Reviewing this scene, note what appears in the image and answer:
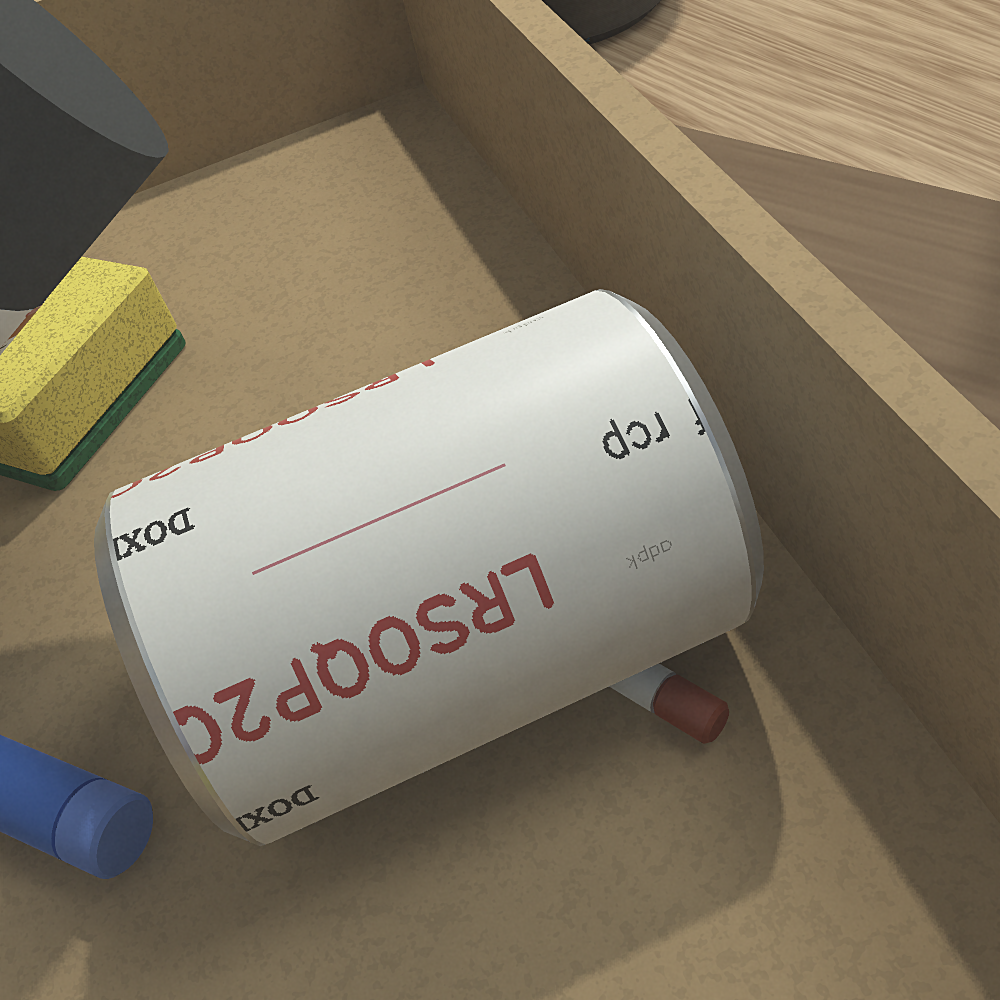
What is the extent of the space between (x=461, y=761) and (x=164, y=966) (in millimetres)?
70

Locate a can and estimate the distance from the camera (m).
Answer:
(427, 563), 0.183 m

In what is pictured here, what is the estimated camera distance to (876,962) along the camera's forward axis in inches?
7.57

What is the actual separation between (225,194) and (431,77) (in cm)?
8.6

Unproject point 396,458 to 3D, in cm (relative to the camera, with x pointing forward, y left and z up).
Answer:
(18.8, 1.8, 0.7)

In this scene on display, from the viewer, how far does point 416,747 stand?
0.194 metres

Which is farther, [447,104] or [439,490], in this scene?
[447,104]

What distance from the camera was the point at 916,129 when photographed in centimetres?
34.6

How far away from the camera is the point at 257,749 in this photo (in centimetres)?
18.2

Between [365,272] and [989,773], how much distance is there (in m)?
0.231

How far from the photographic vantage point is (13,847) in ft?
0.780

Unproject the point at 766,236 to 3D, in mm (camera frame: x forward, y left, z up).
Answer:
(210, -51, 51)

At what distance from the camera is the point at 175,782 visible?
0.241 m

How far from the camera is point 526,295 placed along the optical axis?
0.325m

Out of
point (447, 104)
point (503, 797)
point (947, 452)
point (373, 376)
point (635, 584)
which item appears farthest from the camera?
point (447, 104)

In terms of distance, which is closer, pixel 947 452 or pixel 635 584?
pixel 947 452

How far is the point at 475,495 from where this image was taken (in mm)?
185

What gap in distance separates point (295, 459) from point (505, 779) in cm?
8.2
